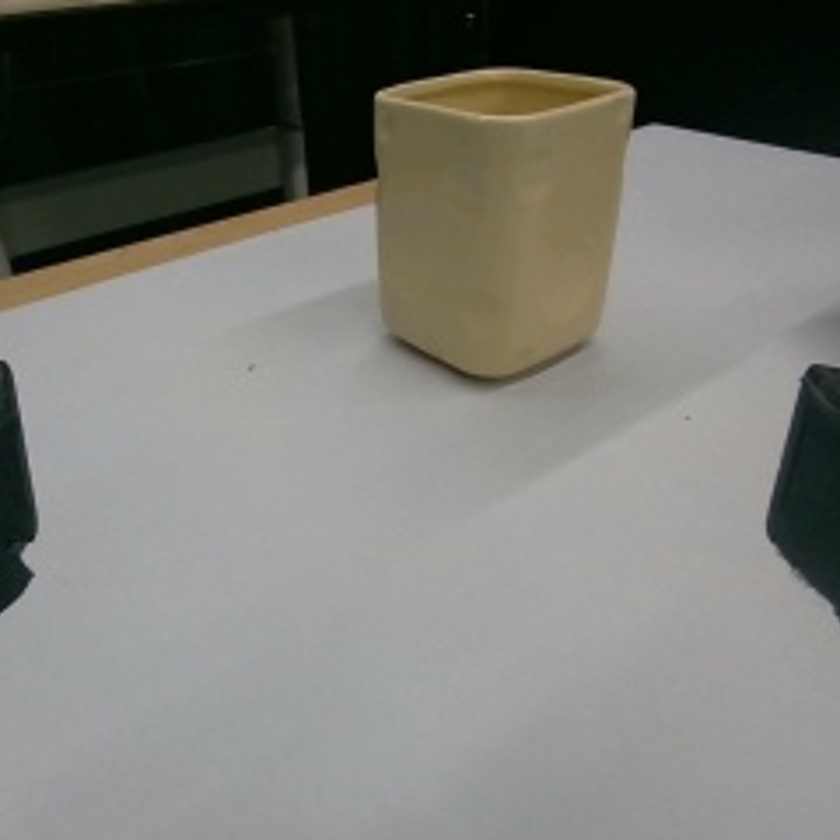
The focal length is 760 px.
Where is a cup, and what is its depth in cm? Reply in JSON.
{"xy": [502, 141], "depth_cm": 26.4}
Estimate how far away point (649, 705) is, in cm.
19.3
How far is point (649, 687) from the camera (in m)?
0.20
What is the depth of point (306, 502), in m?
0.27
